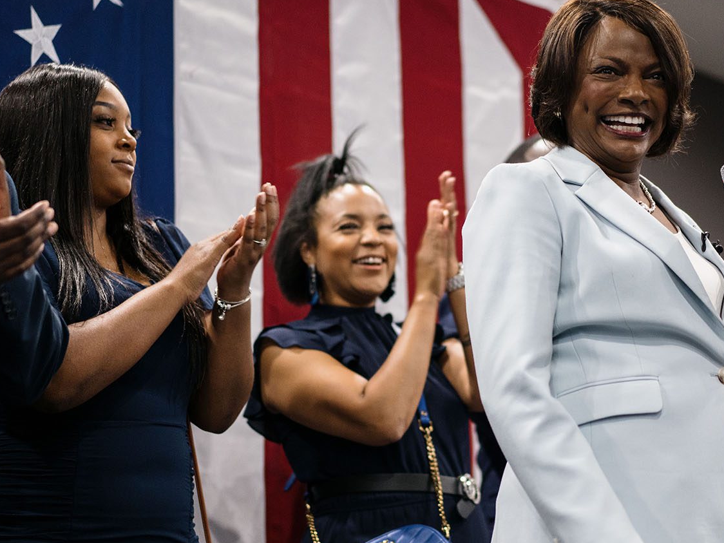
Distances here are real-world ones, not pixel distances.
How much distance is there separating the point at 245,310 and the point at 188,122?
3.40 ft

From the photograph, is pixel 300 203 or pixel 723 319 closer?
pixel 723 319

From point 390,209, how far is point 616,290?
2.16m

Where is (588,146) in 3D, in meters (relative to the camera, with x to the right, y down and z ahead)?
(0.37, -0.21, 1.91)

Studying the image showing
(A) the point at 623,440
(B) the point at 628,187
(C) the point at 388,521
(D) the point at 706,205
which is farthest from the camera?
(D) the point at 706,205

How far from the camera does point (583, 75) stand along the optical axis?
1907mm

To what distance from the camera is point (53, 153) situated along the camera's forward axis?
2366 mm

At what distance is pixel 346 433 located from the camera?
2826 mm

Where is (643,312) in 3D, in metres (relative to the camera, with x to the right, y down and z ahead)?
(0.41, 0.06, 1.68)

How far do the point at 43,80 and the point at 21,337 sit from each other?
2.90 ft

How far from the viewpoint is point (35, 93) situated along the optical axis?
7.97 ft

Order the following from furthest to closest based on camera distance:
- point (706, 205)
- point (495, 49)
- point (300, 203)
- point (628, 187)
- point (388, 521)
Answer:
point (706, 205) → point (495, 49) → point (300, 203) → point (388, 521) → point (628, 187)

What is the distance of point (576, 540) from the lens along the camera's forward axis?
1497mm

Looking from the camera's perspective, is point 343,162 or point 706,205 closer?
point 343,162

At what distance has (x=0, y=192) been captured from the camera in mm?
1681

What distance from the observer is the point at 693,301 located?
1.74m

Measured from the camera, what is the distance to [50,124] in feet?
7.86

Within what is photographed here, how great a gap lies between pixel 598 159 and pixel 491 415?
52 cm

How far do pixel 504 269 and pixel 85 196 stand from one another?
104 centimetres

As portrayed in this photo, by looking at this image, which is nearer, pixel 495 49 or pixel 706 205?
pixel 495 49

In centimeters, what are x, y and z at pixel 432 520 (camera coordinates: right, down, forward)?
(18, 62, 287)

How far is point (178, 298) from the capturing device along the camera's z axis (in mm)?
2193

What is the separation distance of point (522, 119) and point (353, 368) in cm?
161
